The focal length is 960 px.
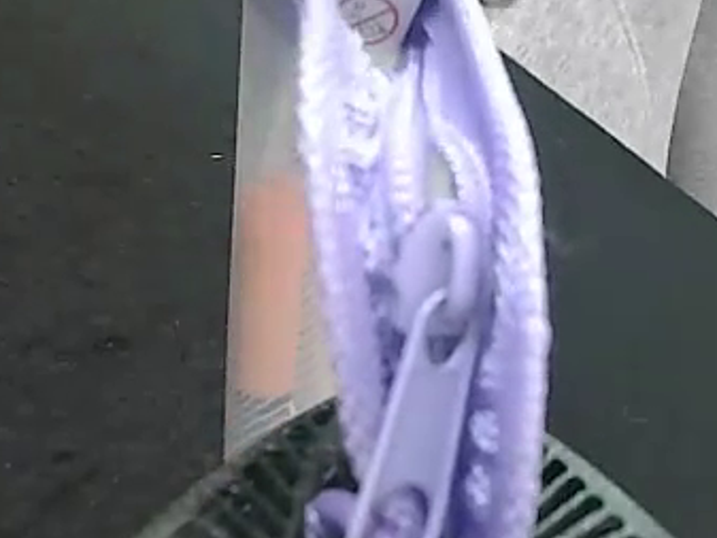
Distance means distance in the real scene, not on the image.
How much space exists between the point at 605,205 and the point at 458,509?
0.341 m

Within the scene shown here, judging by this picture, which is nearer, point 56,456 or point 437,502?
point 437,502

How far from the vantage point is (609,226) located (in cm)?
41.2

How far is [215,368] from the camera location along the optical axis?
12.13 inches

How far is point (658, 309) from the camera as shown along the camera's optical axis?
1.276ft

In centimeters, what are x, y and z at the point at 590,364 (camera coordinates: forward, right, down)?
(35.8, 8.7, 3.6)

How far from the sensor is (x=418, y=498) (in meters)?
0.096

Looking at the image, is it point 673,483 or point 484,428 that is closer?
point 484,428

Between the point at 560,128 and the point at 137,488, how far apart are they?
26.0 cm

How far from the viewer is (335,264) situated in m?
0.096

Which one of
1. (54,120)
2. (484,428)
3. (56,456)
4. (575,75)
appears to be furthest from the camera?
(575,75)

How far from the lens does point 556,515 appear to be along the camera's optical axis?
0.340 feet

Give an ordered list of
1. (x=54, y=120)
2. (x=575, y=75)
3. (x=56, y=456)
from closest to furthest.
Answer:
(x=56, y=456), (x=54, y=120), (x=575, y=75)

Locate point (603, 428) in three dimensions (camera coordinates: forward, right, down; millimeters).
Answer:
(340, 88, 58)

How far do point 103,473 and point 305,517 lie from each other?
184 millimetres

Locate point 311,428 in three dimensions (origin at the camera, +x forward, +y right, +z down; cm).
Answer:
(12.2, -0.6, 2.0)

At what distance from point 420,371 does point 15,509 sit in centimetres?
20.2

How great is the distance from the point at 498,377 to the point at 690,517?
0.267 metres

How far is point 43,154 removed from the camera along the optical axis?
0.340 metres

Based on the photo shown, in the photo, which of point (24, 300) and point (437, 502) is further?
point (24, 300)

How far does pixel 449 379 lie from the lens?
0.095m

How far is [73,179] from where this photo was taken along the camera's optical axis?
0.337 metres

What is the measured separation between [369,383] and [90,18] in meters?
0.329
